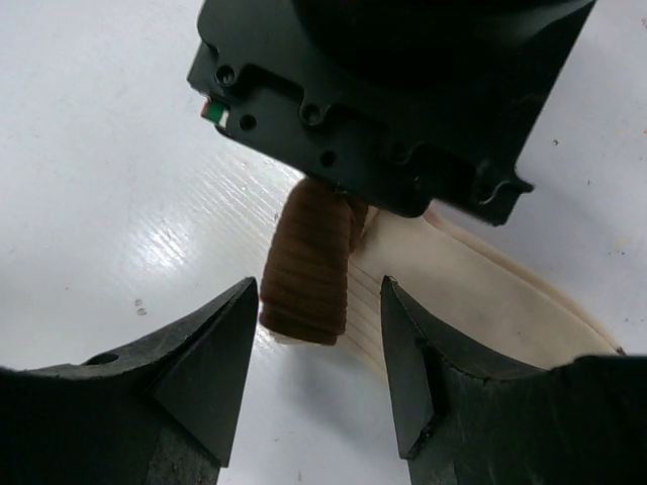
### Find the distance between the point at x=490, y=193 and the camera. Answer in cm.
About 8.7 centimeters.

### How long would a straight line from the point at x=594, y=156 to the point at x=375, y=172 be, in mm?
About 158 millimeters.

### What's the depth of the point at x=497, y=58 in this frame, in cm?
About 7.4 centimeters.

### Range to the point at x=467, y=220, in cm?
About 19.4 centimeters.

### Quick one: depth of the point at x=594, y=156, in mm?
About 191 millimeters.

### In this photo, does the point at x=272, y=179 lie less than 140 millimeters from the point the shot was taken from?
No.

